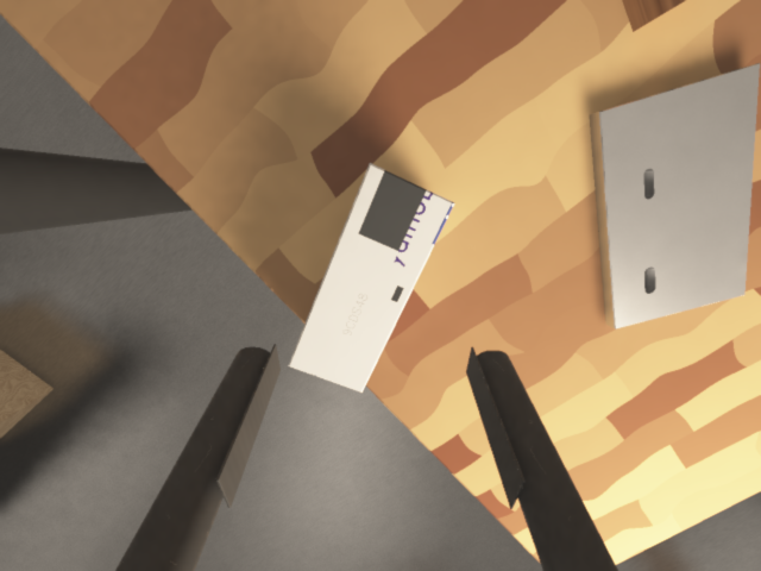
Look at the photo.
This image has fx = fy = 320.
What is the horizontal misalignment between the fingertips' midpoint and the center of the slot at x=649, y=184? 16.3 cm
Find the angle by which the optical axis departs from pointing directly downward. 17°
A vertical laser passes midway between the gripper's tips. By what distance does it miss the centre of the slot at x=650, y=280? 16.9 cm
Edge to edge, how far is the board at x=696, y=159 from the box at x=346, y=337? 9.2 cm
